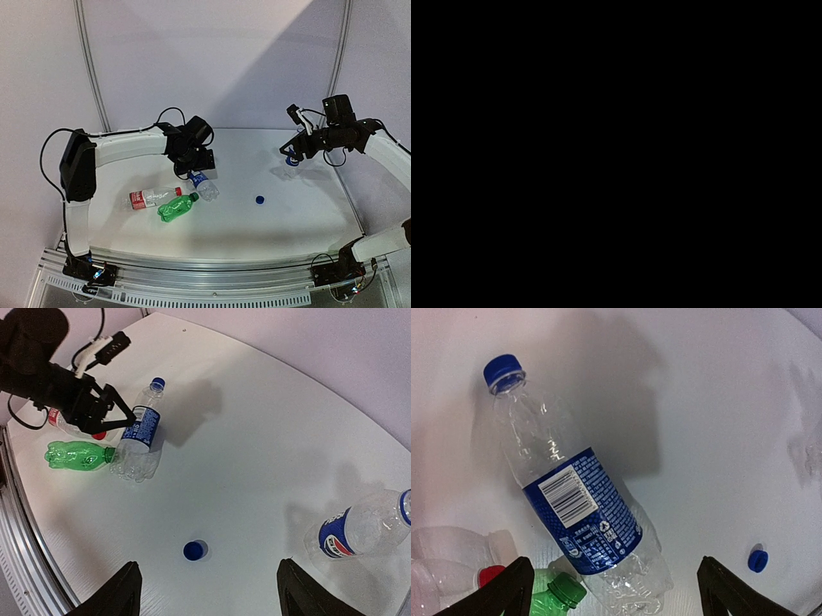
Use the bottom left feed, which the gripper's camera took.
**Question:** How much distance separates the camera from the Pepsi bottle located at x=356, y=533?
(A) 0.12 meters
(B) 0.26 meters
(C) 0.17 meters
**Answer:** C

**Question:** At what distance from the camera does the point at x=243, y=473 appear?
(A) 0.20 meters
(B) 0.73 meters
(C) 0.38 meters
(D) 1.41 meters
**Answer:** C

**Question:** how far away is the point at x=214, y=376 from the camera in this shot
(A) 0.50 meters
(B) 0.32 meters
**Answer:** A

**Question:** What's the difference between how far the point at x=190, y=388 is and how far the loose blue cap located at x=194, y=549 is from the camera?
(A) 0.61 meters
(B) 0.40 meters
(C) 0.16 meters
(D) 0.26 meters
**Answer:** C

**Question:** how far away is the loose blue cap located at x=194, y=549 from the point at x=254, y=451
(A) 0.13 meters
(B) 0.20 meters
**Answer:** B

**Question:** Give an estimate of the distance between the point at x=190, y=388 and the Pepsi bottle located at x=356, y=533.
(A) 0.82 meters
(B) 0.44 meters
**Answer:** B

